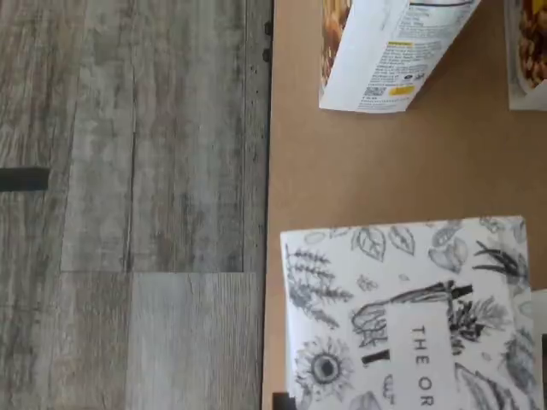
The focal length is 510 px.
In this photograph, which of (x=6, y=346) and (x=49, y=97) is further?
(x=49, y=97)

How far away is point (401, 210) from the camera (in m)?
0.33

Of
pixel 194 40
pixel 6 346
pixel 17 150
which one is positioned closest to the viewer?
pixel 6 346

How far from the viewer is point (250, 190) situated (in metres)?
0.41

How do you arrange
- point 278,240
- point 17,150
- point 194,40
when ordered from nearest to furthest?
point 278,240, point 17,150, point 194,40

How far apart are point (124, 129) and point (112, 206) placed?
0.207 feet

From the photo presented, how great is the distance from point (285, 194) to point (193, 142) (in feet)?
0.39

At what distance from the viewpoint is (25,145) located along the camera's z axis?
40.5cm

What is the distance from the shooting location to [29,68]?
41.9 centimetres

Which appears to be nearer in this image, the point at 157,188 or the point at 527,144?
the point at 527,144

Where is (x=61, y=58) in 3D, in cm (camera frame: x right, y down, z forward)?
(-17.9, -12.7, 42.2)

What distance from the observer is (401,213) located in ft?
1.08

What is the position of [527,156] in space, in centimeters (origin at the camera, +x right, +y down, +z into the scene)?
(16.2, -3.8, 34.0)

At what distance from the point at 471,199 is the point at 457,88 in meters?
0.08

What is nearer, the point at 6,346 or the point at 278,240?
the point at 278,240

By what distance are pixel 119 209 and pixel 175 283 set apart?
72 mm

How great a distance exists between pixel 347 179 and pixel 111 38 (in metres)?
0.24

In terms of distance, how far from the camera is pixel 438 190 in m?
0.33

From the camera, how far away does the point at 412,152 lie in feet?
1.11

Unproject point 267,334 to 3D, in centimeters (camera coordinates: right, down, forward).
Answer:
(-0.8, 7.3, 31.4)

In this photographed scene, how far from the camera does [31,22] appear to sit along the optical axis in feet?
1.40

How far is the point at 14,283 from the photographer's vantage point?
0.38 m

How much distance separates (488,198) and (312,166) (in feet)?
0.38
